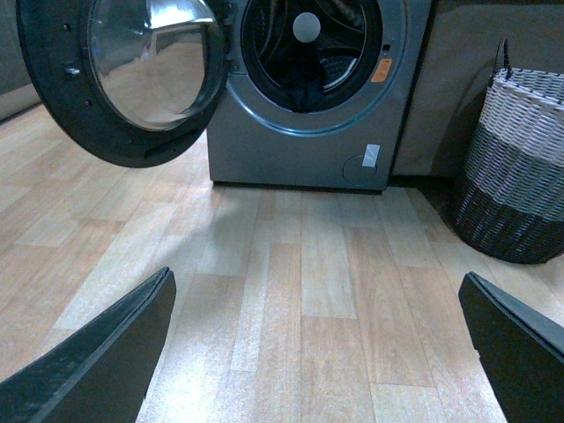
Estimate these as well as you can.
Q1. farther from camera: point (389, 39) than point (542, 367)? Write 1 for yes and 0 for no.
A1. 1

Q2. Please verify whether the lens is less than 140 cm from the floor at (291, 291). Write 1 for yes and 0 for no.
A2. 1

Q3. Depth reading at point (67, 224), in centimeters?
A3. 100.0 cm.

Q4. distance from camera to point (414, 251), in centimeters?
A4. I'd say 100.9 cm.

